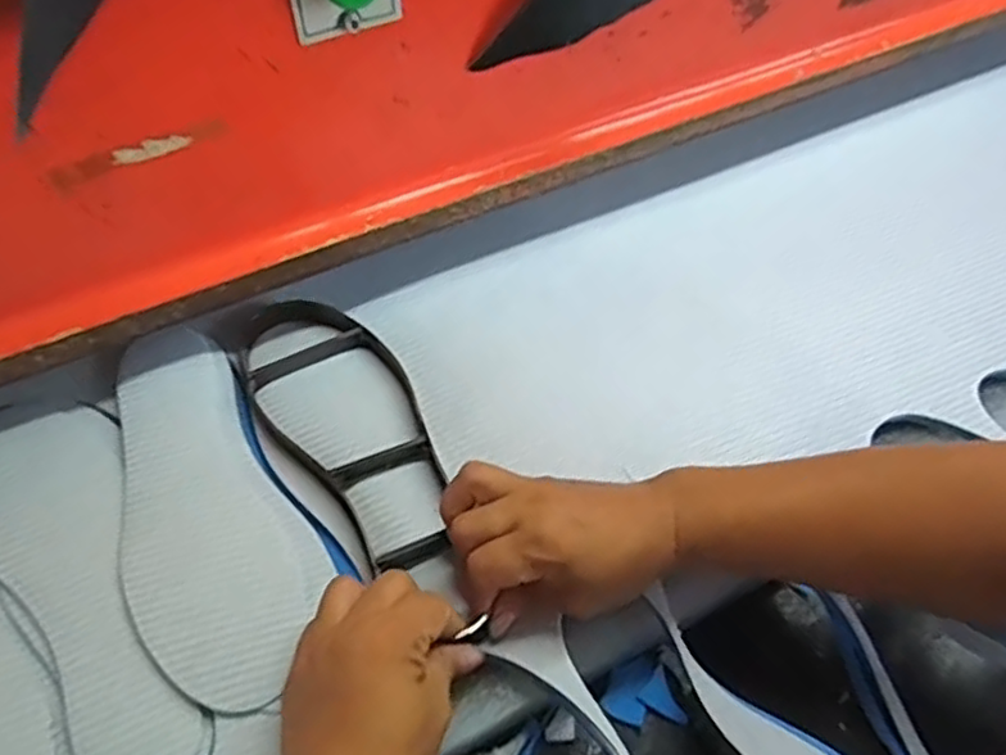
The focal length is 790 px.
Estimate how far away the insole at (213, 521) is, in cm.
48.6
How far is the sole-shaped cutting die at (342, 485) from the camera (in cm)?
50.2
